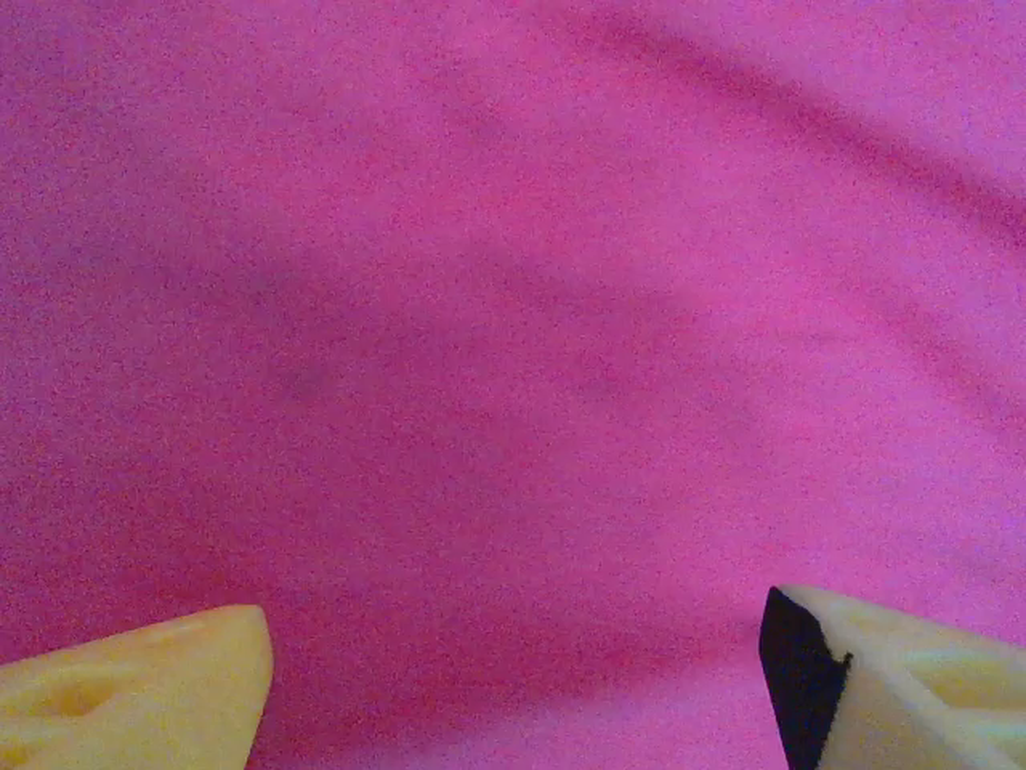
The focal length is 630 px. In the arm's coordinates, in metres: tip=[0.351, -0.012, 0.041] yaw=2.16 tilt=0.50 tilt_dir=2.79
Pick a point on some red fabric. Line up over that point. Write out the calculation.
Red fabric: at (483, 337)
Going straight down, the gripper lands at: (457, 553)
Offset right in the picture ≈ 0.006 m
Offset up in the picture ≈ 0.039 m
Picture right, in the arm's axes = (cos(yaw), sin(yaw)) = (cos(2.16), sin(2.16)) = (-0.556, 0.831)
Picture up, in the arm's axes = (-sin(yaw), cos(yaw)) = (-0.831, -0.556)
Move = offset right × picture right + offset up × picture up = 0.006 × (-0.556, 0.831) + 0.039 × (-0.831, -0.556) = (-0.036, -0.017) m
Target = tip + move = (0.351, -0.012) + (-0.036, -0.017) = (0.315, -0.029) m
Length of the move = √((-0.036)² + (-0.017)²) = 0.040 m
Lined up before moving (within 0.02 m)? 0.040 ≥ 0.02, so no
